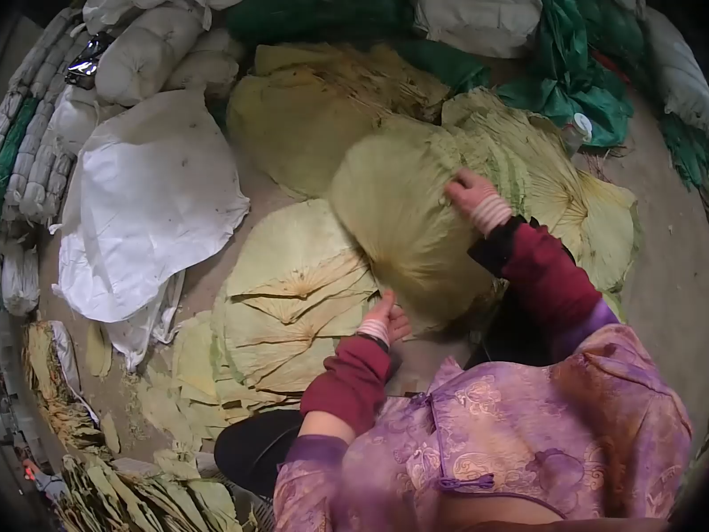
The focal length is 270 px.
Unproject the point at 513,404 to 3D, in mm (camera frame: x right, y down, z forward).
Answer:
(152, 131, 203)

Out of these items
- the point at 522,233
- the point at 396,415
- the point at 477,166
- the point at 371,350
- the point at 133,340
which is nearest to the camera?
the point at 396,415

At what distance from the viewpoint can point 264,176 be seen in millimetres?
803

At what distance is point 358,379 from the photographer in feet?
1.278

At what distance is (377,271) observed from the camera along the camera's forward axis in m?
0.691

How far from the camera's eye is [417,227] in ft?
1.668

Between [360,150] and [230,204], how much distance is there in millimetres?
518

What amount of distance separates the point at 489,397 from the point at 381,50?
0.980m

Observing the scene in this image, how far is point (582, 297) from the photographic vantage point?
262mm

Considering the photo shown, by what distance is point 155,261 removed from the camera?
79.3 centimetres

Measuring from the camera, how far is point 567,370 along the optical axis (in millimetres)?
188

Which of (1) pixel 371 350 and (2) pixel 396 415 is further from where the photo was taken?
(1) pixel 371 350

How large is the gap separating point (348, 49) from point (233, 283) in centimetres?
82.9

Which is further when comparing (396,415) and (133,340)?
(133,340)

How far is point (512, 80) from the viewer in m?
0.712

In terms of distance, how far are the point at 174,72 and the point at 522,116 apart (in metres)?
1.259

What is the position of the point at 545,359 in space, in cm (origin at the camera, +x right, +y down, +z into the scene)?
(28.5, 14.0, 31.7)

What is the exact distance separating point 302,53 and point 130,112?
775 mm

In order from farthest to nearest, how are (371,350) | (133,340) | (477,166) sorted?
(133,340), (477,166), (371,350)

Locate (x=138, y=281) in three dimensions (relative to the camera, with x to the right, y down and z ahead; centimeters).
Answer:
(-79.4, 6.1, 77.3)

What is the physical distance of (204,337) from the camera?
781mm

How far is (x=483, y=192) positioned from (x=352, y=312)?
0.419 m

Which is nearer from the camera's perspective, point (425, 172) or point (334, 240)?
point (425, 172)
